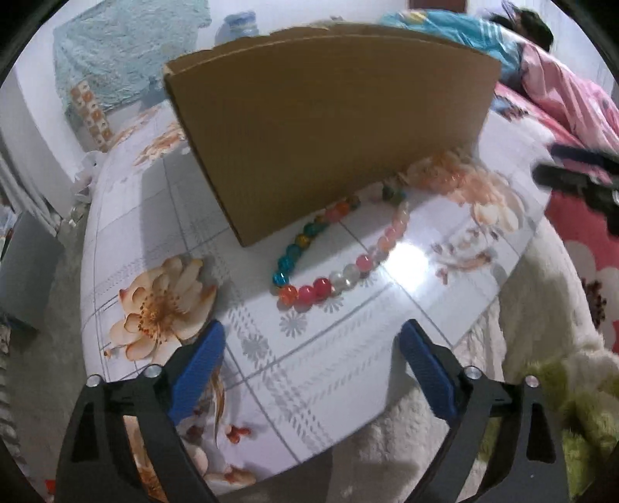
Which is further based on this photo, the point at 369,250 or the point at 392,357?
the point at 369,250

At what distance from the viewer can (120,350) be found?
0.376ft

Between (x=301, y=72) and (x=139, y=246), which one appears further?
(x=139, y=246)

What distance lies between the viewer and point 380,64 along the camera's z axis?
9.2cm

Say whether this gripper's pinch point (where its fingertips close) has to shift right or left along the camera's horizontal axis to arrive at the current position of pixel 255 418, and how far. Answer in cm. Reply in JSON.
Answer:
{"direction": "left", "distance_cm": 2.7}

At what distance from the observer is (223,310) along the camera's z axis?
131mm

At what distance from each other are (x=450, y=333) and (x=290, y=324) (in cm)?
9.0

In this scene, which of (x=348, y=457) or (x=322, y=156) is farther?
(x=322, y=156)

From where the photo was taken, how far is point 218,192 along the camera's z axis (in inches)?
4.38

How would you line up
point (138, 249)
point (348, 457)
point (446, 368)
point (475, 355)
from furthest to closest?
point (138, 249) > point (475, 355) > point (348, 457) > point (446, 368)

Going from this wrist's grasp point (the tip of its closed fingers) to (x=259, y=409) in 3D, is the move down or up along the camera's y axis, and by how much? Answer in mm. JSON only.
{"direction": "down", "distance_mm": 39}

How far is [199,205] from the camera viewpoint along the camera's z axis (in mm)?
179

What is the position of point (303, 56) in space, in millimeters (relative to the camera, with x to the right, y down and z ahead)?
(-3, -89, 75)

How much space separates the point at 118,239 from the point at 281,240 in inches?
6.31

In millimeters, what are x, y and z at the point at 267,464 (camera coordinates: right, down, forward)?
(-21, 100, 84)

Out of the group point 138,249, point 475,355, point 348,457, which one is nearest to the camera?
point 348,457

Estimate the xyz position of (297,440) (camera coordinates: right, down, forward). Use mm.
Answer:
(-6, 87, 91)

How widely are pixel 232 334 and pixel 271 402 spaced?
0.140 feet

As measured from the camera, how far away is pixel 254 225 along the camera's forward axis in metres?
0.144

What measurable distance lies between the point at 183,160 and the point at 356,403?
27.6 centimetres

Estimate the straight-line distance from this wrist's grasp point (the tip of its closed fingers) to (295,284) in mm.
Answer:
24

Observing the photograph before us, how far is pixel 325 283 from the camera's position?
0.439ft

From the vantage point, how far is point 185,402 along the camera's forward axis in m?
0.066

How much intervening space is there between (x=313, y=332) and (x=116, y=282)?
0.160 m

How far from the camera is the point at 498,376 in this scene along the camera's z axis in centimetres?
10.4

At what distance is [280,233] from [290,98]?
8.7cm

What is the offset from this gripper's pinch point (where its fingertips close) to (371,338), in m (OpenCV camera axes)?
(0.033, 0.006, -0.014)
